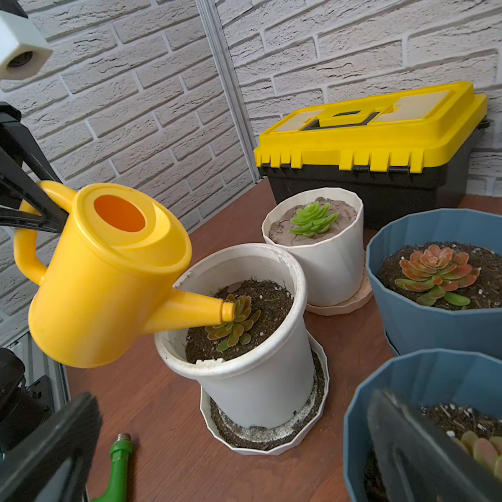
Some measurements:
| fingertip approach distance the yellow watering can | 9.1 cm |
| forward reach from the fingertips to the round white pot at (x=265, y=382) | 12.0 cm |
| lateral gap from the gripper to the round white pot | 2.6 cm to the right |
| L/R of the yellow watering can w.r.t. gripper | left |
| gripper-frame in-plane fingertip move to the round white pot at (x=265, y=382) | 2.6 cm to the right, then 13.5 cm down |
